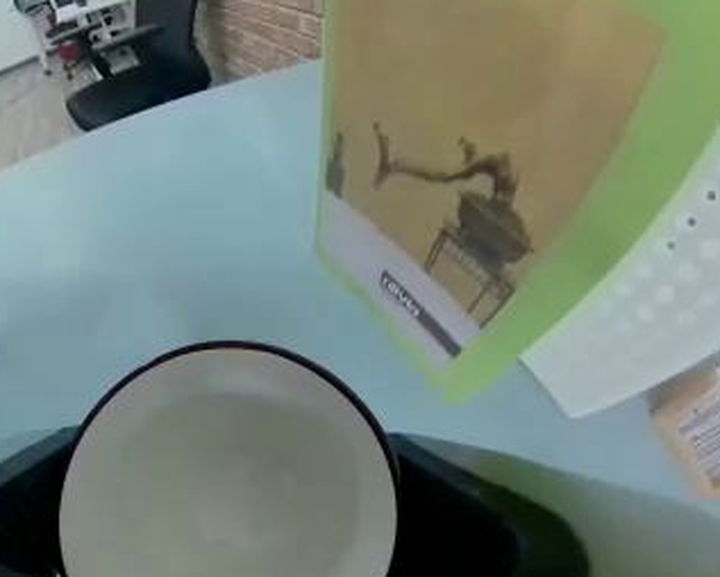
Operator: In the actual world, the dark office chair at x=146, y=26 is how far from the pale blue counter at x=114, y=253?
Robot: 98.0 cm.
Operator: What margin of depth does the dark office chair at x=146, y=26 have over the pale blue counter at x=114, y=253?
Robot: 48.6 cm.
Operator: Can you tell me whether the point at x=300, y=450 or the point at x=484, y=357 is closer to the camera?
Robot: The point at x=300, y=450.
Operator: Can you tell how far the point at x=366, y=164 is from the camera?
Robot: 16.8 cm.
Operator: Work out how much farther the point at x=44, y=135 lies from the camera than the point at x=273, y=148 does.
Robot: 108.3 cm.
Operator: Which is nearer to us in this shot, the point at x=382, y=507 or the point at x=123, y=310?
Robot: The point at x=382, y=507.
